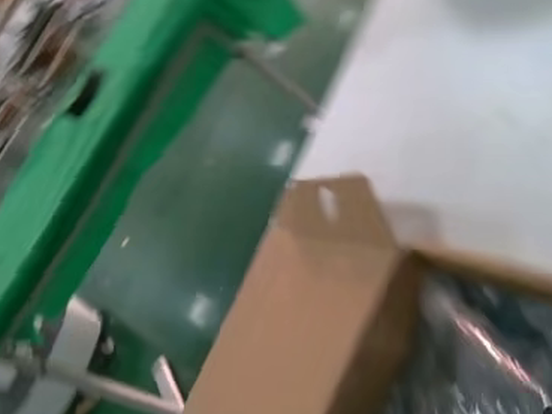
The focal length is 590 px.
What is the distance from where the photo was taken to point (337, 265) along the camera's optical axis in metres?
0.411

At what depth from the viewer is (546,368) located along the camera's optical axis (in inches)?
10.93

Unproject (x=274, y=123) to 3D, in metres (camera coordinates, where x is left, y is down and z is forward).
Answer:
(0.005, -0.320, 2.232)

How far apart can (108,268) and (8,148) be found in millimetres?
4165

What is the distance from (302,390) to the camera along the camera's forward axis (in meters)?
0.378

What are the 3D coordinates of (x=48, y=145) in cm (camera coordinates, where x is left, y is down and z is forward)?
(59.8, -16.2, 154.9)

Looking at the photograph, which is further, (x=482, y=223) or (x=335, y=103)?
(x=335, y=103)

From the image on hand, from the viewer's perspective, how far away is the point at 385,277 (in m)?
0.357

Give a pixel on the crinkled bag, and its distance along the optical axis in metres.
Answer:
(531, 372), 0.283 metres

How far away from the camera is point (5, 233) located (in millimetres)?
1455

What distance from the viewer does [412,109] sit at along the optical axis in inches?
18.84

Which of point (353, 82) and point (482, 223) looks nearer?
point (482, 223)

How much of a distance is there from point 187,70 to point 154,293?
99.6cm

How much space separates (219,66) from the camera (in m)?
1.777

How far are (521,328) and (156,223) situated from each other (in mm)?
2408

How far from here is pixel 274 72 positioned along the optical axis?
5.144 ft

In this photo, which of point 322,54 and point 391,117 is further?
point 322,54

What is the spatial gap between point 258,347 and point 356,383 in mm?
123
